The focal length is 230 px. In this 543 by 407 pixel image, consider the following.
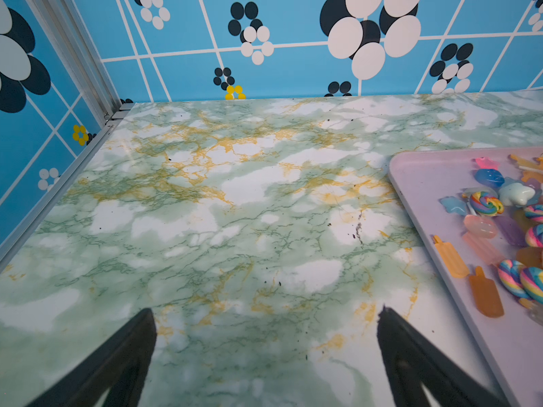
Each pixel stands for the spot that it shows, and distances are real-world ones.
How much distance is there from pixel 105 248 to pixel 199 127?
0.197m

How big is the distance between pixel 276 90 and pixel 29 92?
0.358 meters

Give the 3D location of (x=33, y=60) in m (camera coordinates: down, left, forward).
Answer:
(-0.174, 0.311, 0.273)

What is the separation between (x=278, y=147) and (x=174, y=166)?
0.444 feet

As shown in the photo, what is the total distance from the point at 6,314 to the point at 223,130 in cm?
27.4

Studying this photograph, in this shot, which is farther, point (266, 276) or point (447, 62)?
point (447, 62)

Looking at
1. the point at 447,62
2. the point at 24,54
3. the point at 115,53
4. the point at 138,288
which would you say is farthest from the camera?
the point at 447,62

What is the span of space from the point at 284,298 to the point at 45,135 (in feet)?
1.217

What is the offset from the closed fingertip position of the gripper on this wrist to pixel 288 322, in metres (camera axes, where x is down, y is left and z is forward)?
(0.036, -0.016, 0.075)

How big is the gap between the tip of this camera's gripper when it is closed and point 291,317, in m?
0.086

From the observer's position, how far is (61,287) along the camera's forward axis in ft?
0.607

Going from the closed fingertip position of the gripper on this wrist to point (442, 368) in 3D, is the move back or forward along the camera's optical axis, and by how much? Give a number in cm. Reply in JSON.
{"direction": "back", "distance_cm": 3.4}

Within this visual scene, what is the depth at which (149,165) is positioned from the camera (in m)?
0.281

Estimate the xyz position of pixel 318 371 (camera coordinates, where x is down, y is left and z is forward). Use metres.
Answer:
(0.102, -0.030, 0.156)

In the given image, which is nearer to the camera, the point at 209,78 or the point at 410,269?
the point at 410,269

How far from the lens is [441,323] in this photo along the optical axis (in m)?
0.174

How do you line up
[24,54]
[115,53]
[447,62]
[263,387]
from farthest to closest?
[447,62]
[115,53]
[24,54]
[263,387]

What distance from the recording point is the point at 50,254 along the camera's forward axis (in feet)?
0.666

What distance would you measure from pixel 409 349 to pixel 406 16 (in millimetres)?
454

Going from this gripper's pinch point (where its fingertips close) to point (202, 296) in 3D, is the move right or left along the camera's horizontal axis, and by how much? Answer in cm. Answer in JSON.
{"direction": "left", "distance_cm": 5.1}

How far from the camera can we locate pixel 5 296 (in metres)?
0.180

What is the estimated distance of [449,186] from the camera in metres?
0.255

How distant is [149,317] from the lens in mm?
100

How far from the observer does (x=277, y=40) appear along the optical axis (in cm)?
36.3

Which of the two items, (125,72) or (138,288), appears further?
(125,72)

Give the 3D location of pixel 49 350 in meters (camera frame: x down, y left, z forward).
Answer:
(0.096, 0.157, 0.159)

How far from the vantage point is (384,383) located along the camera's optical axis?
153 mm
